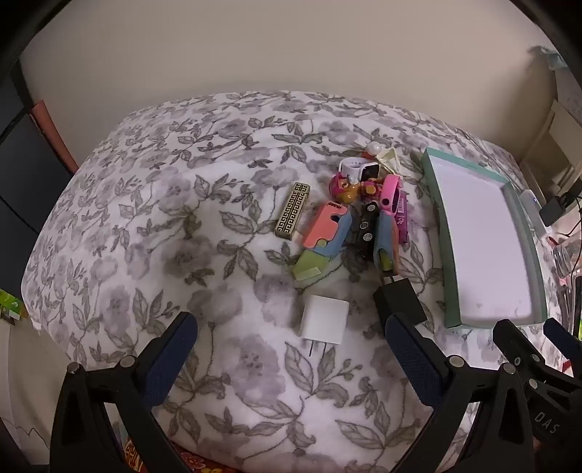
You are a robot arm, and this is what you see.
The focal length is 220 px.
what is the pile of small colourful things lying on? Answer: a floral tablecloth
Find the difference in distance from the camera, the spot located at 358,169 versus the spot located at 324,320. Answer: Looks like 0.081 m.
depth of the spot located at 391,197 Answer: Depth: 0.231 m.
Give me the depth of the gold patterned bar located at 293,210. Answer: Looks like 0.266 m.
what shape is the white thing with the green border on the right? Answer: rectangular with rounded corners
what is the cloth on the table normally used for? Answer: it's used to cover and protect a table.
